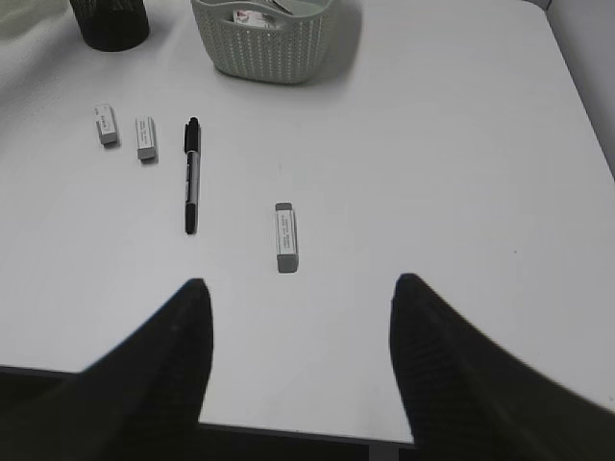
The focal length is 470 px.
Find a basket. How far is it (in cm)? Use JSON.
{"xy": [286, 53], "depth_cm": 48.3}
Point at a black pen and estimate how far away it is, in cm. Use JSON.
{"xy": [193, 130], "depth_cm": 46.9}
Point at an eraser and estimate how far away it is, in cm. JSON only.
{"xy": [106, 122], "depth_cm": 46.9}
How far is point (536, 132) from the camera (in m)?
0.489
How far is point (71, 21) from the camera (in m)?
0.583
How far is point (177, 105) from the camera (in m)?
0.500
